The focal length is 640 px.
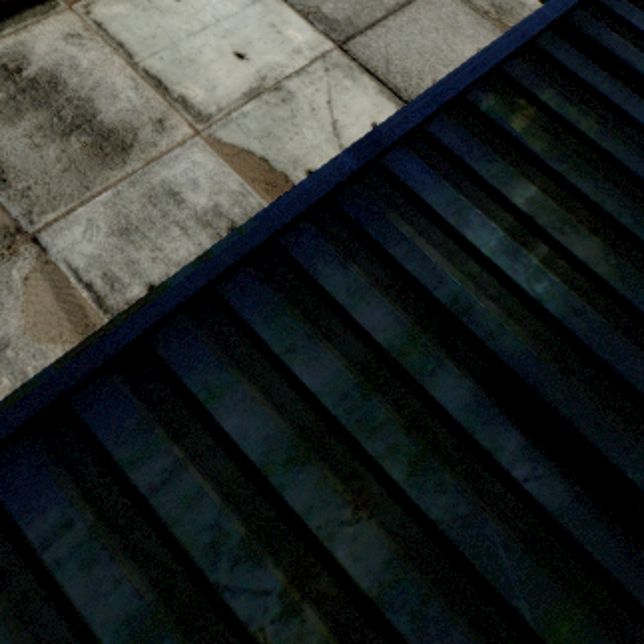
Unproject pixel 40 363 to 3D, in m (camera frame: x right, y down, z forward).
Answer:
(-2.13, 0.32, 4.62)

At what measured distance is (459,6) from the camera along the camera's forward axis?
304 inches

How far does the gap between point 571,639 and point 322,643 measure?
0.72 meters

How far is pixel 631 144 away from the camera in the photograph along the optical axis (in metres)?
3.00

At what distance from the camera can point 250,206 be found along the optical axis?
18.8ft

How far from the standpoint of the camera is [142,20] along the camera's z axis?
621cm

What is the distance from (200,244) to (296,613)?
157 inches

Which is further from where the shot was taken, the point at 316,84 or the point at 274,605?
the point at 316,84

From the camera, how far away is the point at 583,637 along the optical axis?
2.06 metres

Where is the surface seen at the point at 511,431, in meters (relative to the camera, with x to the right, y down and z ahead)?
(0.58, 0.33, 2.25)

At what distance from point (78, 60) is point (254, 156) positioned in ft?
6.62

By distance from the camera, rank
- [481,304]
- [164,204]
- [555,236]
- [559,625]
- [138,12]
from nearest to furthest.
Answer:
[559,625], [481,304], [555,236], [164,204], [138,12]

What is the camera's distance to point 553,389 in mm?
2361

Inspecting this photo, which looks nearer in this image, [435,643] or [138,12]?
[435,643]

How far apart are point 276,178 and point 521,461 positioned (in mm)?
4256

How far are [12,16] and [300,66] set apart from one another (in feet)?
9.94

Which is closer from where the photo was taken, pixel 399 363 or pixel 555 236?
pixel 399 363

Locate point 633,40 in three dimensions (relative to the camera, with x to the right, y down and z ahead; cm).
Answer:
(154, -143, 336)

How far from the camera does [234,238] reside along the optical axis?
208cm

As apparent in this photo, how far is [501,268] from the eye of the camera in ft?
8.22

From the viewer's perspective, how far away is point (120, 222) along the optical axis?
526cm

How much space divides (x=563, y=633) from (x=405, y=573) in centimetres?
46

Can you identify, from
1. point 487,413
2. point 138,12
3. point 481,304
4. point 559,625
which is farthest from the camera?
point 138,12
